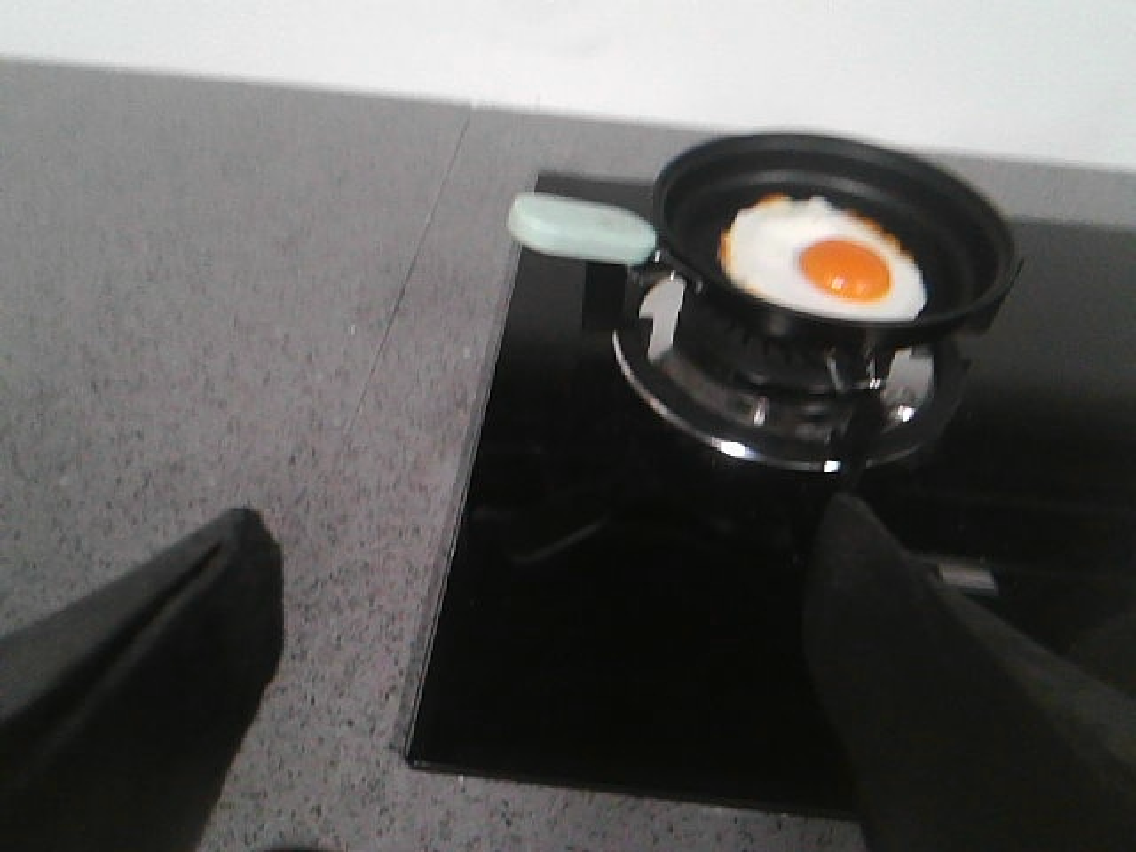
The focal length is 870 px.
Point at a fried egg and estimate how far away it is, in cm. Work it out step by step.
Pixel: (806, 256)
Endpoints: (723, 234), (921, 278)
Size in the image = √((921 - 723)² + (278 - 234)²) = 203 px
Actual size ≈ 9.1 cm
Depth = focal length · actual size / size in the image = 870 · 9.1 / 203 = 39.0 cm
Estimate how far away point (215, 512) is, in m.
0.369
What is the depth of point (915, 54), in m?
0.626
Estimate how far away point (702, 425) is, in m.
0.407
